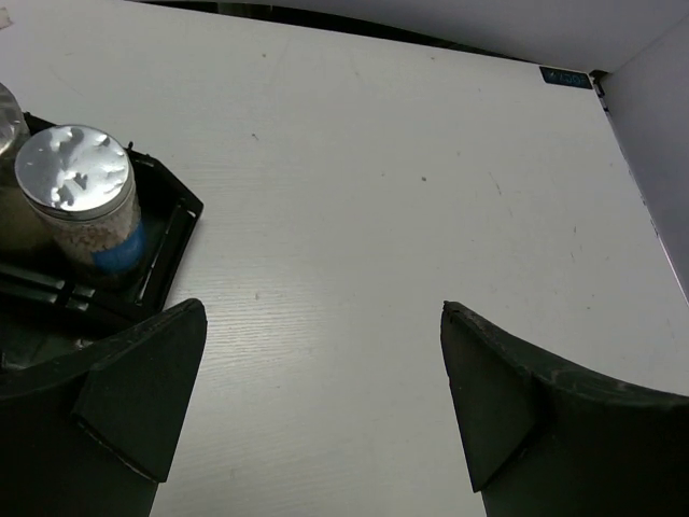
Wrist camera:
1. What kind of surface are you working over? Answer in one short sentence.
It is a flat white tabletop with some small marks and scratches.
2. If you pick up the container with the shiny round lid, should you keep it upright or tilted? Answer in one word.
Upright
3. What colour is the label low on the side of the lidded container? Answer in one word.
Blue
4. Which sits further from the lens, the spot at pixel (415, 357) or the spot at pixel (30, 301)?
Of the pair the spot at pixel (30, 301) and the spot at pixel (415, 357), the one farther out is the spot at pixel (415, 357).
